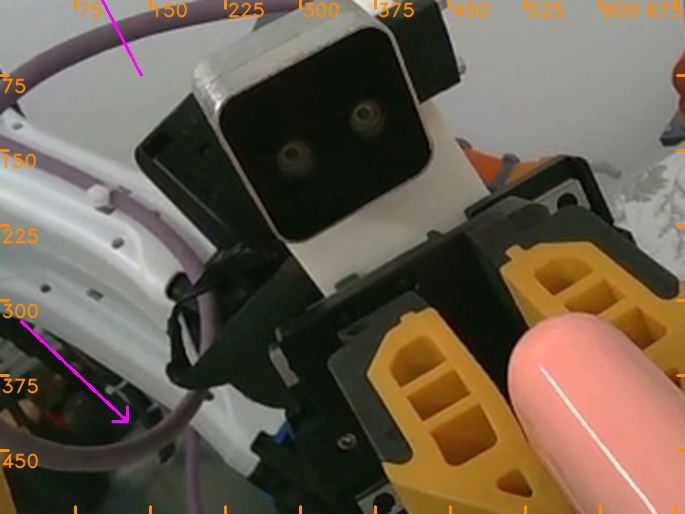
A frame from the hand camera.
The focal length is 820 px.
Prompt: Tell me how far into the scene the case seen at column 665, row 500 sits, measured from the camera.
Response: Roughly 10 centimeters from the viewpoint.

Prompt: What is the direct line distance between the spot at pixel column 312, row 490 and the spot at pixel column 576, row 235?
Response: Around 31 centimeters.

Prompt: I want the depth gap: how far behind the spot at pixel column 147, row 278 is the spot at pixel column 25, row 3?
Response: The spot at pixel column 25, row 3 is 31 centimeters farther back.

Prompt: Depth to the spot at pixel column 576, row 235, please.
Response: Depth: 18 centimeters.

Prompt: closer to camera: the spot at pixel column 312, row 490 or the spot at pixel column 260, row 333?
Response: I'd say the spot at pixel column 260, row 333.

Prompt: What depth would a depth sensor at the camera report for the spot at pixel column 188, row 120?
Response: Close to 26 centimeters.

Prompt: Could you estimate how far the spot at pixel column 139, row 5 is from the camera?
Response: The camera is 67 centimeters from the spot at pixel column 139, row 5.

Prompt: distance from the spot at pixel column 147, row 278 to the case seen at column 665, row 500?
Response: The distance is about 28 centimeters.

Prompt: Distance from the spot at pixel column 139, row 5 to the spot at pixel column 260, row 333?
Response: Just about 50 centimeters.

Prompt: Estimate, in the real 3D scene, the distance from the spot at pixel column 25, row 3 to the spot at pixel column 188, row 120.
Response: The distance is about 49 centimeters.

